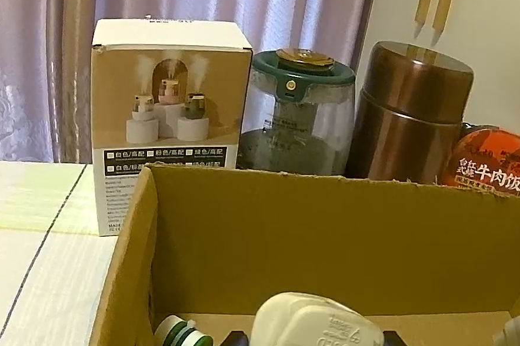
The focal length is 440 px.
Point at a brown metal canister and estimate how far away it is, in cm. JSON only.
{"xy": [413, 97], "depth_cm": 40.0}
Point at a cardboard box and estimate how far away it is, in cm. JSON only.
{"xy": [203, 57], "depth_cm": 32.0}
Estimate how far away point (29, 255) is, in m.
0.337
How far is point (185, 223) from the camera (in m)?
0.277
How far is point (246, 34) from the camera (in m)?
1.152
